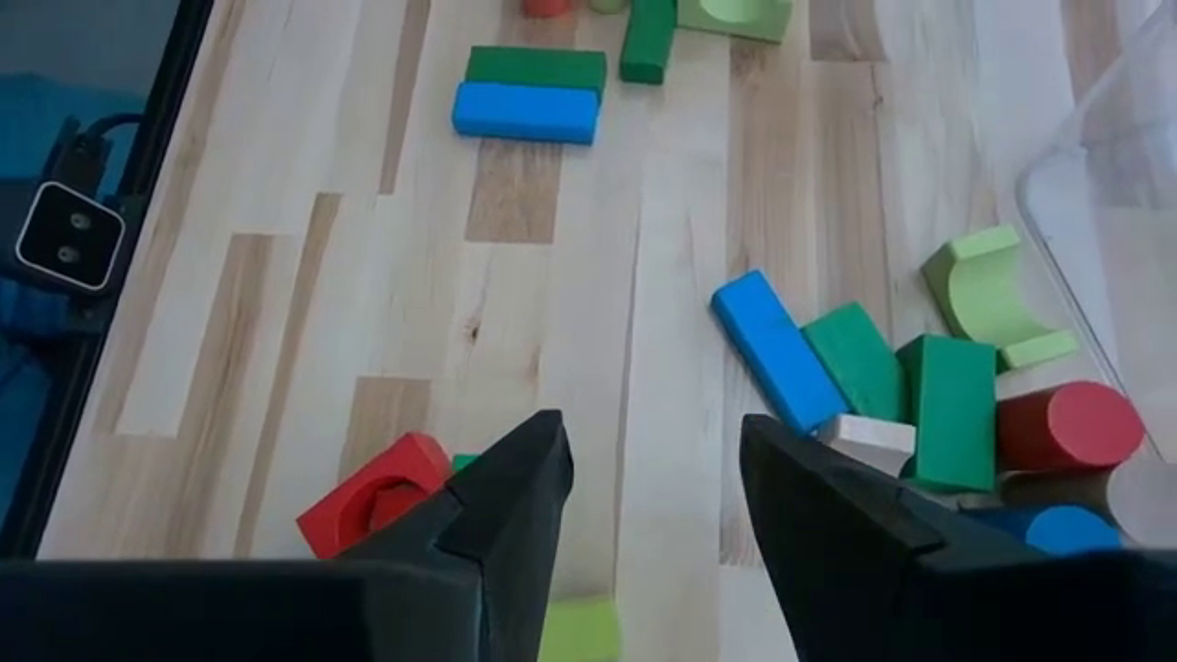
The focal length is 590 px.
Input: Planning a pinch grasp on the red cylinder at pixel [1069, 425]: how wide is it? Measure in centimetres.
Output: 2.8 cm
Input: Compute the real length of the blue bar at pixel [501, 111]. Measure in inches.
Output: 3.0 in
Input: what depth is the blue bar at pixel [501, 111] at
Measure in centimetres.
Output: 31.3 cm
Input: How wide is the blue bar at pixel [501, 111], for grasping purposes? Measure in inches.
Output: 1.1 in
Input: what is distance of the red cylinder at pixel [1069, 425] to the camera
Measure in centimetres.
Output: 20.3 cm
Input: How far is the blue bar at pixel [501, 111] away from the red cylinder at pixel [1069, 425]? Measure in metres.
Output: 0.284 m
